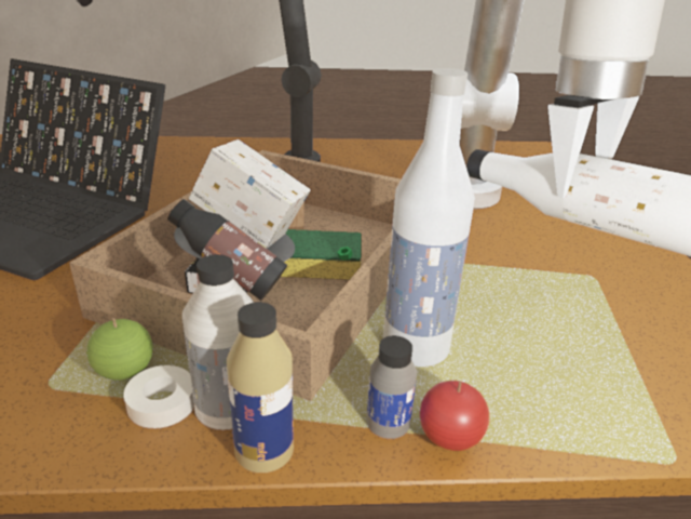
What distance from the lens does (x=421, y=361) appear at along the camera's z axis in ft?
2.040

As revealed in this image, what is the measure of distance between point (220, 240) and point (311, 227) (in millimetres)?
285

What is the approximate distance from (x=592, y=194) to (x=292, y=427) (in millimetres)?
323

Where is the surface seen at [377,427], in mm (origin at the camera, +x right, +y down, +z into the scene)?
(29, 155, 536)

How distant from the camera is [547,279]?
2.573 ft

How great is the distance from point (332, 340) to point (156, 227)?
0.300m

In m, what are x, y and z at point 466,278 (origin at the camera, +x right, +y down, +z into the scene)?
(0.163, 0.025, 0.780)

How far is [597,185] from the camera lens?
48.1 centimetres

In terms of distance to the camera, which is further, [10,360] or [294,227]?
[294,227]

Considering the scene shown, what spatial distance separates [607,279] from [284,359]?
1.731 feet

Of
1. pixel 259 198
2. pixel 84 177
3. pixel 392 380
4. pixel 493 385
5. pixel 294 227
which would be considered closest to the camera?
pixel 392 380

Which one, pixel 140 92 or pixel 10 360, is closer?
pixel 10 360

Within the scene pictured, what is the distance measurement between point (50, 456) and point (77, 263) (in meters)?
0.216

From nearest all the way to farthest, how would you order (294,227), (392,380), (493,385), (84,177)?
(392,380)
(493,385)
(294,227)
(84,177)

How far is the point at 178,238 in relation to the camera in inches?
27.26

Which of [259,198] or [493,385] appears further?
[259,198]

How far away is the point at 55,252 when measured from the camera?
780mm

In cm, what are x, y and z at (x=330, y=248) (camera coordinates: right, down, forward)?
(-1.9, -1.5, 76.1)

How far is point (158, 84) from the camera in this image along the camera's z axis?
0.871m

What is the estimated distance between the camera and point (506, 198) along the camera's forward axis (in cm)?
100.8

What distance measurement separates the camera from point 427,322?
59.5cm

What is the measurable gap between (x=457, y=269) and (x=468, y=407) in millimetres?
138

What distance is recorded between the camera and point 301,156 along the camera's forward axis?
1040 mm
